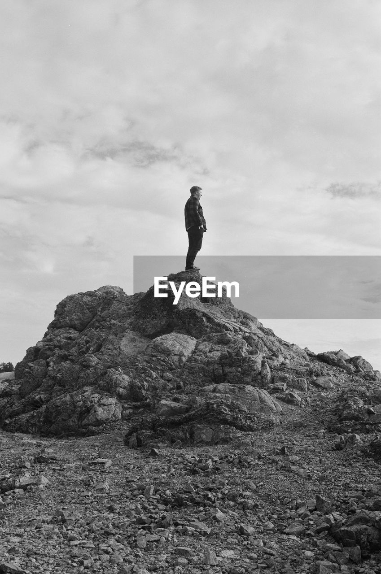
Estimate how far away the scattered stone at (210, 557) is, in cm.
739.5
